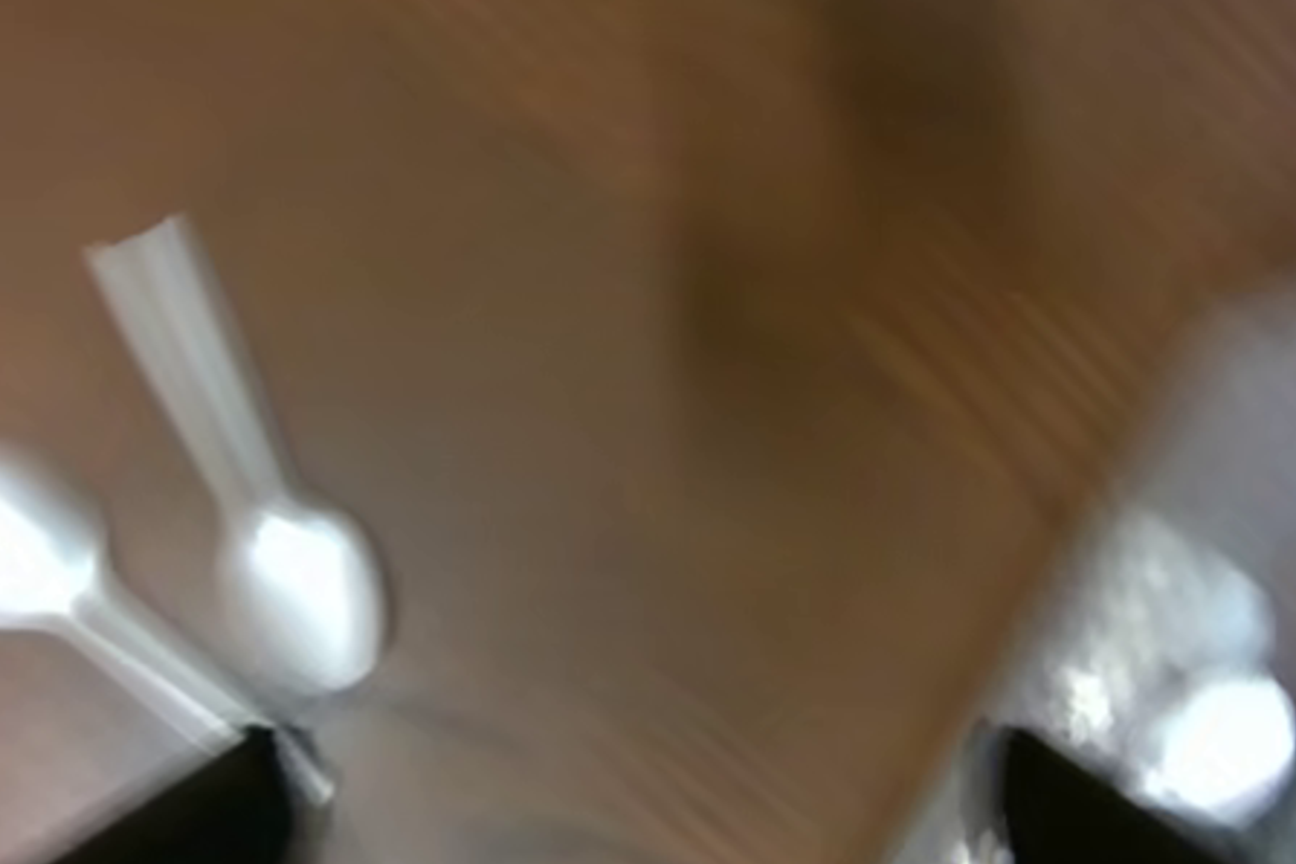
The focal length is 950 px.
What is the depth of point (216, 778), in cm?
8.3
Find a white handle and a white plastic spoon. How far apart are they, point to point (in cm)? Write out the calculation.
White handle: at (152, 271), depth ≈ 32.1 cm
White plastic spoon: at (300, 575), depth ≈ 32.2 cm
Offset in the image plane ≈ 11.6 cm
Depth offset = 32.2 - 32.1 = 0.1 cm
Distance = √(offset in the image plane² + depth offset²) = √(11.6² + 0.1²) = 11.6 cm
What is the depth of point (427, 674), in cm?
32.9
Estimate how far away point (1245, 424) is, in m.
0.364
